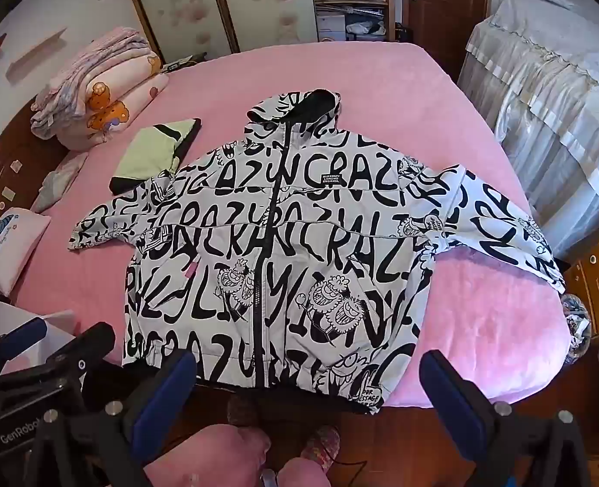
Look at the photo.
Estimate, in the real 3D scene, the distance from the point at (411, 211) to the point at (395, 108). No need to be exact.
Answer: 0.44 metres.
Quick one: depth of the point at (138, 349)? No need to be exact.
Answer: 0.40 metres.
What's the z-distance of the point at (125, 246) from the camera? No need to be exact.
Answer: 0.58 metres.
Depth check: is the point at (259, 59) in front of the point at (395, 108) from the camera's point of view? Reply YES or NO.
Answer: NO.
What is the direct line distance between the point at (125, 246) and the point at (138, 349)? No need to be exact.
Answer: 0.30 metres.
Estimate the camera's range to the point at (126, 348). No need to be exact.
Answer: 0.40 metres.
